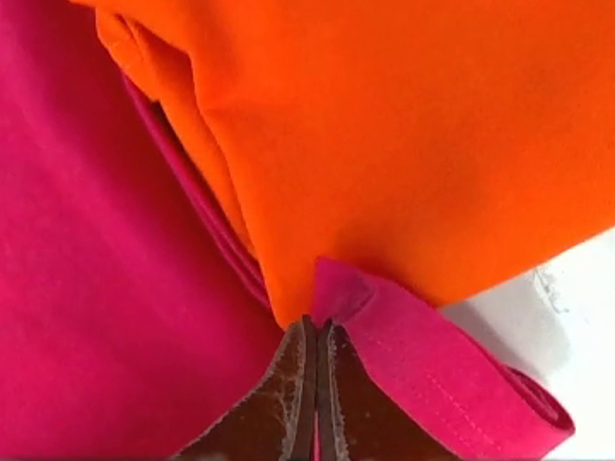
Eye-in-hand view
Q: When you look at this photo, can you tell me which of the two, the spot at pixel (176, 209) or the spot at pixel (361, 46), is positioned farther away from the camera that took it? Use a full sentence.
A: Of the spot at pixel (176, 209) and the spot at pixel (361, 46), the one with the larger depth is the spot at pixel (176, 209).
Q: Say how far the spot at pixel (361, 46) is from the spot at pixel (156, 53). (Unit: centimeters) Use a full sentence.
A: The spot at pixel (361, 46) and the spot at pixel (156, 53) are 5.6 centimeters apart.
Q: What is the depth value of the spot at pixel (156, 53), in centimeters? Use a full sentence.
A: The spot at pixel (156, 53) sits 17.3 centimeters from the camera.
